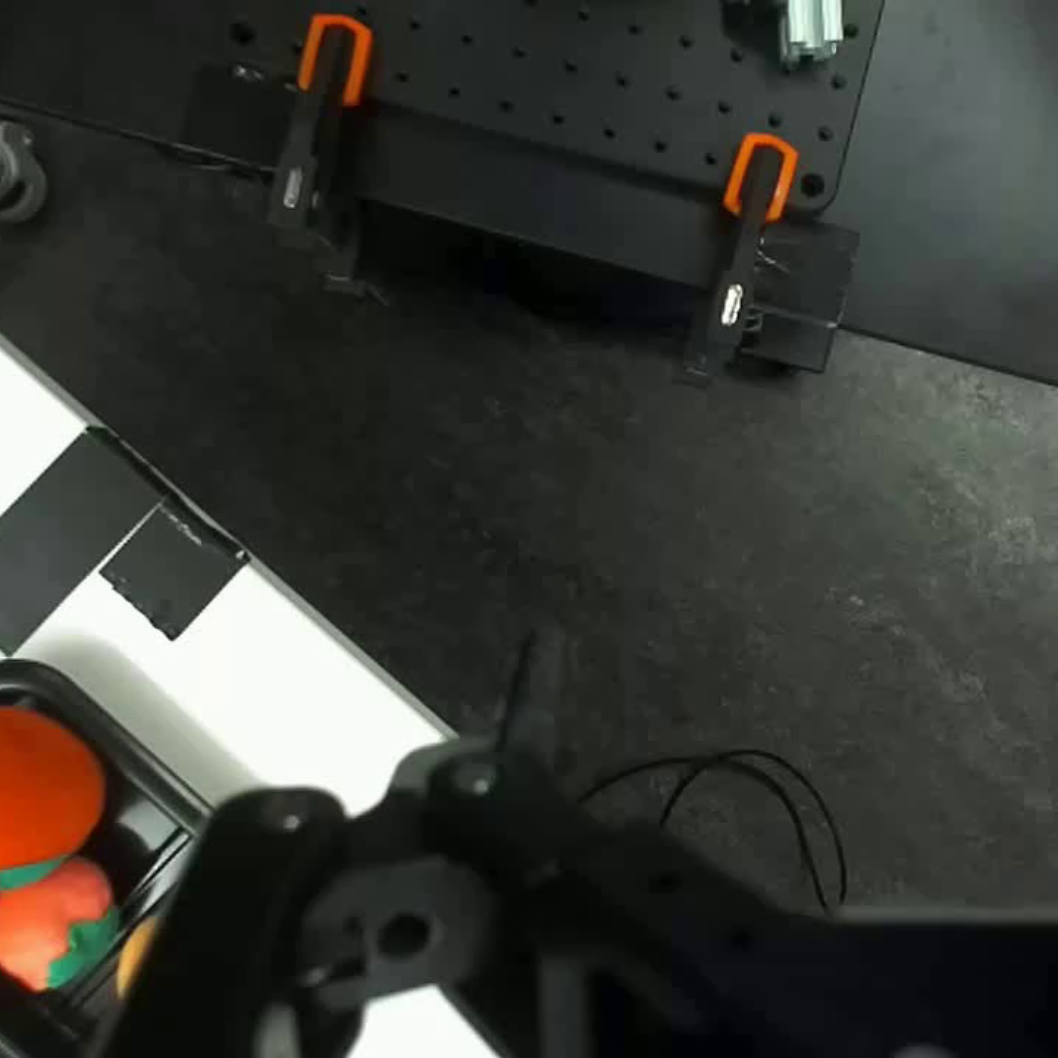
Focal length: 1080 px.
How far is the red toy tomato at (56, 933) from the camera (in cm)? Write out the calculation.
True size ≈ 4.6 cm
Edge pixels: (32, 884), (77, 975)
Size in pixels = sqrt((77 - 32)^2 + (975 - 884)^2) = 102 px
Depth = focal length * true size / size in pixels = 1080 * 4.6 / 102 = 48.7 cm
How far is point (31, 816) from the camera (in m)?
0.46
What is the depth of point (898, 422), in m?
1.34
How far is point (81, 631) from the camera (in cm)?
52.1
